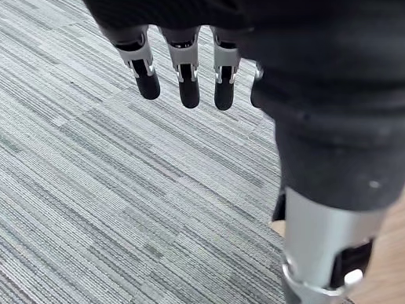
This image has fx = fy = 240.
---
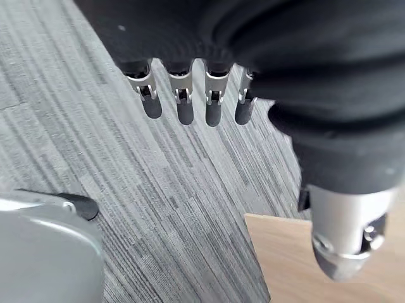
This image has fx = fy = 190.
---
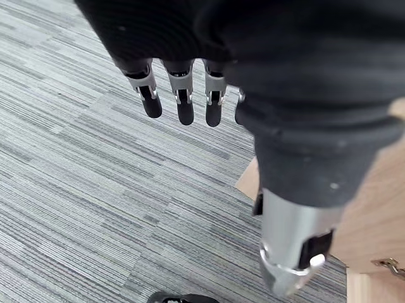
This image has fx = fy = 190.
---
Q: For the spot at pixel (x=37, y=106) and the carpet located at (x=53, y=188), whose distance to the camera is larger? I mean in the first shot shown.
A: The spot at pixel (x=37, y=106) sits farther back.
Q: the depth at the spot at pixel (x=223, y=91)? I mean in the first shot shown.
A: Approximately 17.0 centimeters.
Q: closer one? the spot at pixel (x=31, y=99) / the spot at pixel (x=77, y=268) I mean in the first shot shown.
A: The spot at pixel (x=77, y=268) is closer to the camera.
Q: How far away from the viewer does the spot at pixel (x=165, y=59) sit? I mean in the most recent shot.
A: Estimated at 7.4 centimeters.
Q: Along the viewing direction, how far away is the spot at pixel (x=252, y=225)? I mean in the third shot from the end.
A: Around 63.4 centimeters.
